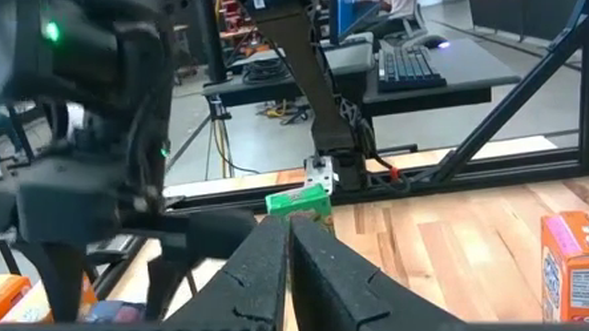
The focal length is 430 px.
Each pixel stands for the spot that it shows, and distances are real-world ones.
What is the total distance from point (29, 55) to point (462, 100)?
1.023 meters

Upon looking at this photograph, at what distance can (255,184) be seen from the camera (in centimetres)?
85.7

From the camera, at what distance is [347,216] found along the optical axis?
70.6 centimetres

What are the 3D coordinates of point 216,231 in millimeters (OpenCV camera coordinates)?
(-48, 40, 255)

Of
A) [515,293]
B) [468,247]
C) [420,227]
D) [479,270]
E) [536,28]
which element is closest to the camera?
[515,293]

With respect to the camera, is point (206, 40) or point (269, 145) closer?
point (206, 40)

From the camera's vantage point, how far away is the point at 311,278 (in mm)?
81

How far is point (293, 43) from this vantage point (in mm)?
537

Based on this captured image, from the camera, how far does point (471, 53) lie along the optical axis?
4.260ft

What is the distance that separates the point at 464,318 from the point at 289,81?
2.526ft

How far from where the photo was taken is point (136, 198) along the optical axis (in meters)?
0.241

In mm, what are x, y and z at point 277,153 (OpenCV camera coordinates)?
(-143, -92, 3288)

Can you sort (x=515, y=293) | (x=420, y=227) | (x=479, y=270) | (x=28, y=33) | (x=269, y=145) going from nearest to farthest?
(x=28, y=33) < (x=515, y=293) < (x=479, y=270) < (x=420, y=227) < (x=269, y=145)

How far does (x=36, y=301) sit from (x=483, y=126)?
0.631 meters

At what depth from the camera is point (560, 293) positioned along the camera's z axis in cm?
36.9

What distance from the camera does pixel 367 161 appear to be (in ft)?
2.742

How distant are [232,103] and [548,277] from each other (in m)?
0.930

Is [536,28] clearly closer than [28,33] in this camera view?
No

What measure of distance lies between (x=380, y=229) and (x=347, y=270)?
594 millimetres

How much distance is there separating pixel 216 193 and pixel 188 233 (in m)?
0.584

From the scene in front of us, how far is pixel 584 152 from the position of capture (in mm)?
692

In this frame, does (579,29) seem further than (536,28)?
No

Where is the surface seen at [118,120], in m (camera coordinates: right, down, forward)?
(-0.108, -0.028, 0.253)
